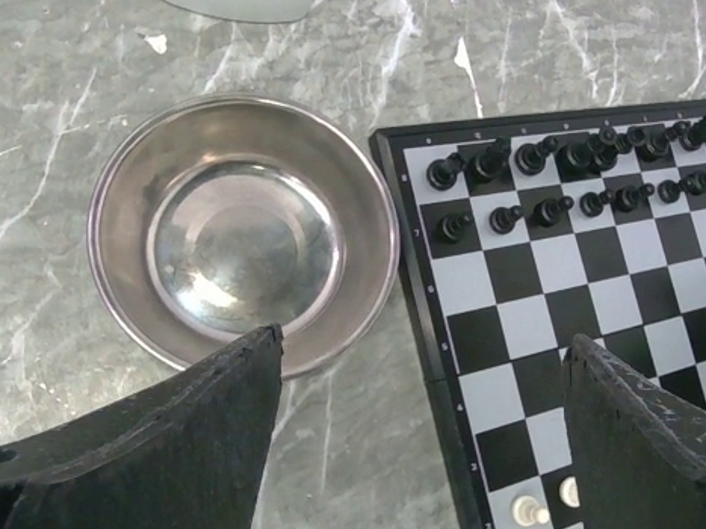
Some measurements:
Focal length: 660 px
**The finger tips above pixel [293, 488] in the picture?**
Yes.

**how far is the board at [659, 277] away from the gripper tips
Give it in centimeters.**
30.0 cm from the fingertips.

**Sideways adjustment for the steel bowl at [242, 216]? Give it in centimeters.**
Roughly 10.1 cm to the left for the steel bowl at [242, 216].

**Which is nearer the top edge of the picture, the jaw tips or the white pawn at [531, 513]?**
The jaw tips are closer to the top edge than the white pawn at [531, 513].

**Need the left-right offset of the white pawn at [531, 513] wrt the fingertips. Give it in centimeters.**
Around 4.9 cm to the right.

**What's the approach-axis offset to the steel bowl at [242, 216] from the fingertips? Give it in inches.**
Looks like 6.0 in.

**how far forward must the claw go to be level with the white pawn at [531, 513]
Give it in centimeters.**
Something like 3.4 cm.

